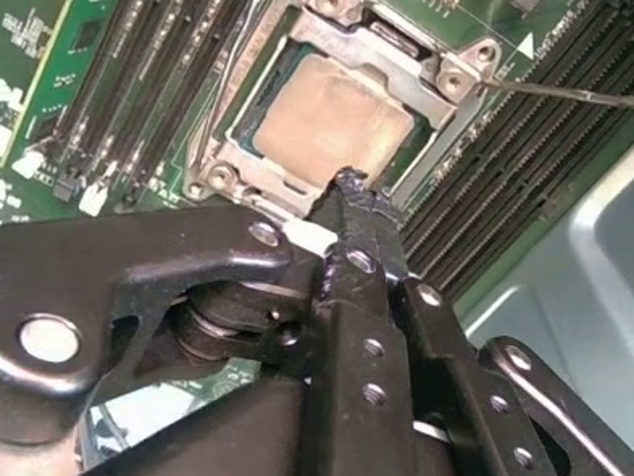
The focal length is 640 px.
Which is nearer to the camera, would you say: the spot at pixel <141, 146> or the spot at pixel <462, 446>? spot at pixel <462, 446>
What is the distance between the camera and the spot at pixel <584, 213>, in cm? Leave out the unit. 23.1
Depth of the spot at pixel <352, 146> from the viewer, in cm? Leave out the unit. 21.4
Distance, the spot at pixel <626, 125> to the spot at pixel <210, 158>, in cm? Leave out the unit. 14.2
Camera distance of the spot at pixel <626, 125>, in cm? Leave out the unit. 21.7
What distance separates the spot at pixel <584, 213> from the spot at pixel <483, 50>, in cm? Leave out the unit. 7.2
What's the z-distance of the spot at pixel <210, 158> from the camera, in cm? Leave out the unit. 22.1
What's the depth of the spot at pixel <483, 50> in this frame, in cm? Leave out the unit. 20.6
